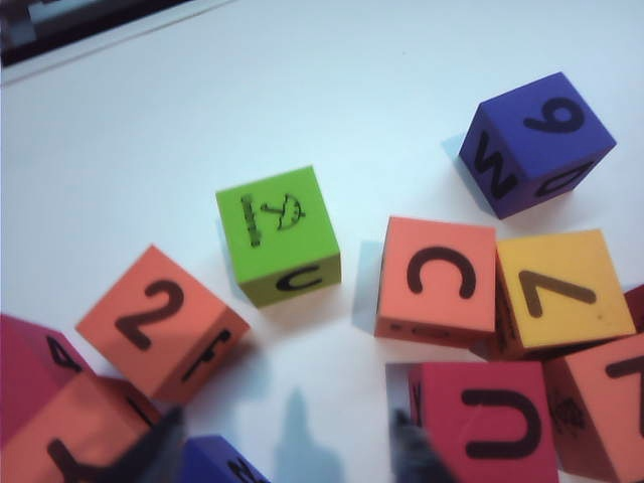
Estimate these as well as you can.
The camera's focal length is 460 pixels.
If this photo were printed on clear film and viewed from the front, would the green block at pixel (283,244) be on the right or left of the orange block at pixel (157,326)? Answer in JSON.
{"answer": "right"}

On a slide of this picture viewed from its reverse side, which way from the orange block at pixel (157,326) is the green block at pixel (283,244), left or right? Answer in JSON.
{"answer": "left"}

